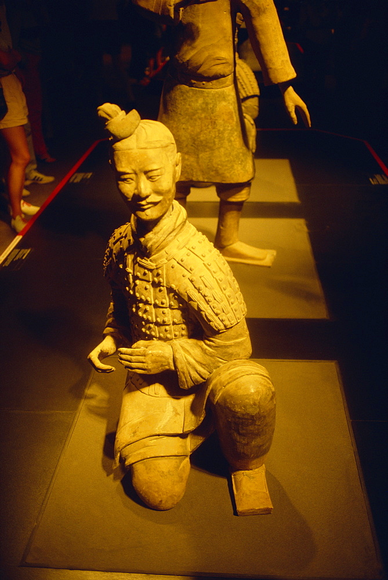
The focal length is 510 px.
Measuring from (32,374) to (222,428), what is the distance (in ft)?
4.37

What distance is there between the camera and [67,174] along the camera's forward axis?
5.05 meters

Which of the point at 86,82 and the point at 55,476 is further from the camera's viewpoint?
the point at 86,82

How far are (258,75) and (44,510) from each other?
20.3 feet

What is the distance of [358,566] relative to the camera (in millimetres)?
1842

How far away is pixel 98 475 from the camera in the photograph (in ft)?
7.19

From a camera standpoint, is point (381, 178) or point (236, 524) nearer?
point (236, 524)

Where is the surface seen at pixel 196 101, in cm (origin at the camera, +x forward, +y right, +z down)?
(281, 2, -104)

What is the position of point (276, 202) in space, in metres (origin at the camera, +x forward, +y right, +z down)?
(4.43, 0.72, -0.77)

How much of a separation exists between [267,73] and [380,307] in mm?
1569

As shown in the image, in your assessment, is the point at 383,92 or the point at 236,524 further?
the point at 383,92

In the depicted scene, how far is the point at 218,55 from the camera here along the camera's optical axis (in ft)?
8.71

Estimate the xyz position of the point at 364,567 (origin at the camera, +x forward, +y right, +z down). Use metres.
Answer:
(1.84, 0.62, 1.00)

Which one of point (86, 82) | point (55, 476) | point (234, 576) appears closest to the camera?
point (234, 576)

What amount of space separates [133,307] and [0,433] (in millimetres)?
1035

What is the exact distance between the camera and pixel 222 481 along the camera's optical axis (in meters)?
2.15

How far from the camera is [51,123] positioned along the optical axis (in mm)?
5941

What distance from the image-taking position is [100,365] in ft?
6.79

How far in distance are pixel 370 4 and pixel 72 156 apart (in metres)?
3.25

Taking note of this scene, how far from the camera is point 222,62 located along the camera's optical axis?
106 inches

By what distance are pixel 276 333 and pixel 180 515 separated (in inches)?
50.5

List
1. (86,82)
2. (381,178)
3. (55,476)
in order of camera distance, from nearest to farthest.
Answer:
(55,476), (381,178), (86,82)

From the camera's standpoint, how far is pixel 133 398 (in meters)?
2.10
